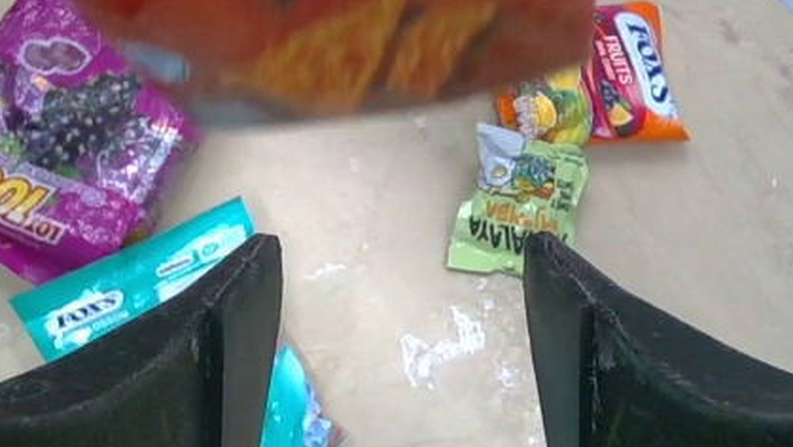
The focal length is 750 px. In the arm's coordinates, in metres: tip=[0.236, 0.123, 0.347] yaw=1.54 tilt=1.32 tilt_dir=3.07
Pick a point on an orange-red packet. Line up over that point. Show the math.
Orange-red packet: pixel (627, 71)
Spot straight below the gripper: (314, 412)
Error right in the image ≈ 0.216 m
Error up in the image ≈ 0.241 m
Image right, in the arm's axes = (cos(yaw), sin(yaw)) = (cos(1.54), sin(1.54)) = (0.031, 1.000)
Image up, in the arm's axes = (-sin(yaw), cos(yaw)) = (-1.000, 0.031)
Move = error right × image right + error up × image up = 0.216 × (0.031, 1.000) + 0.241 × (-1.000, 0.031) = (-0.234, 0.223) m
Target = tip + move = (0.236, 0.123) + (-0.234, 0.223) = (0.002, 0.346) m
Distance to move = √((-0.234)² + 0.223²) = 0.323 m
Lined up already (within 0.02 m)? 0.323 ≥ 0.02, so no
